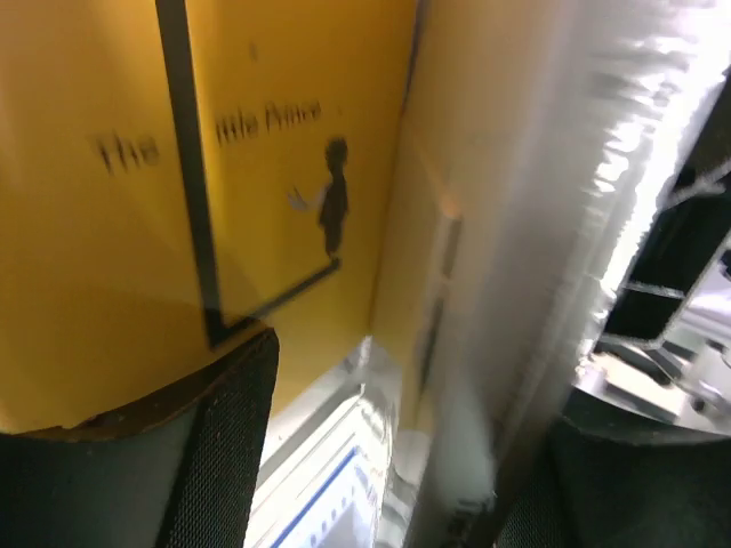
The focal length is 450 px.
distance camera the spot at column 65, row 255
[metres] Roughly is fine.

Looks like 0.08 meters.

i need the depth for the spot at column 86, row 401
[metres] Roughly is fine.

It's about 0.09 meters away.

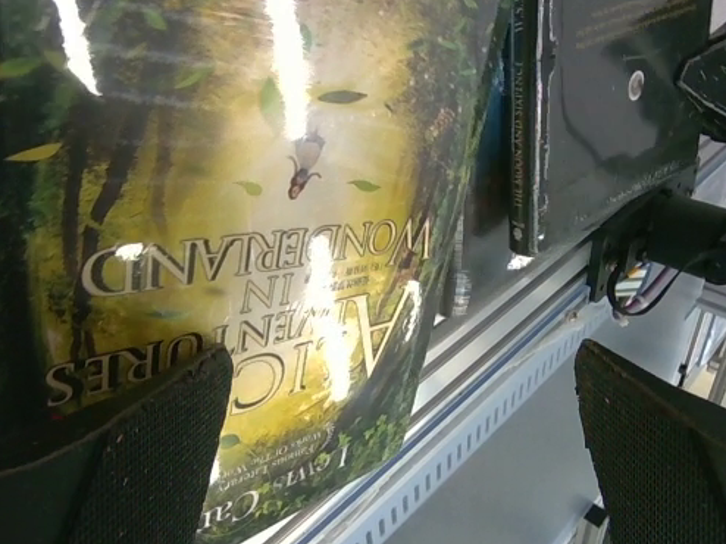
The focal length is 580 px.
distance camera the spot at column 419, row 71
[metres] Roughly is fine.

Looks like 0.17 meters.

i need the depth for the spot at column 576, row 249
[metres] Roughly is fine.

It's about 0.42 meters away.

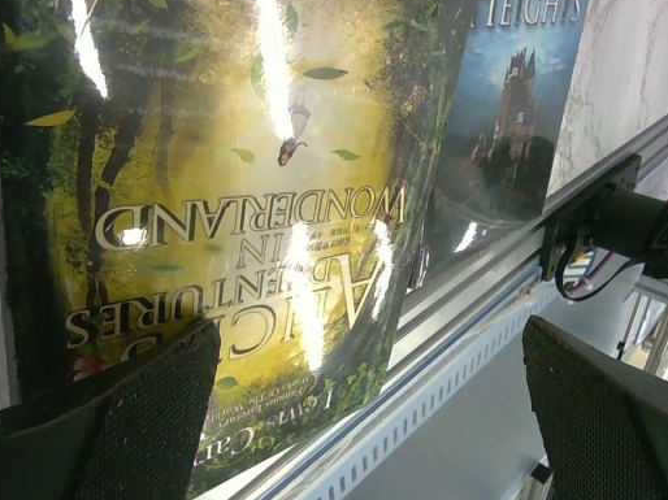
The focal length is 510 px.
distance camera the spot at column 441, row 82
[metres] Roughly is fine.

Looks like 0.18 meters.

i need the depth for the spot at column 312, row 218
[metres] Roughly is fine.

It's about 0.16 meters away.

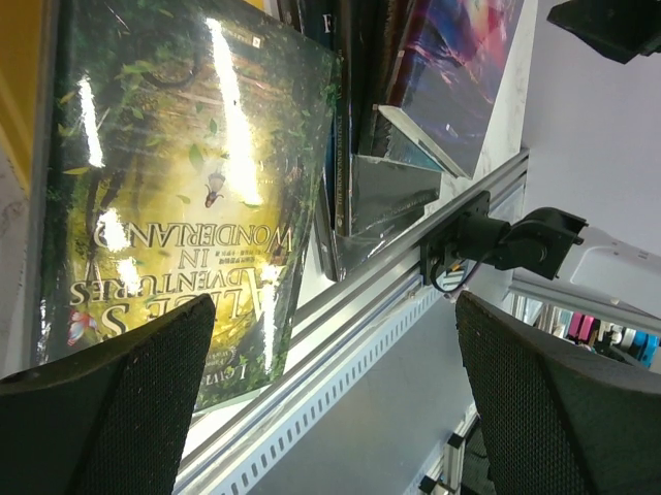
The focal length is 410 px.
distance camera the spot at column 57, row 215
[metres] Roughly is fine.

Looks like 0.15 meters.

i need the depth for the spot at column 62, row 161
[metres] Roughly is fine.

It's about 0.15 meters away.

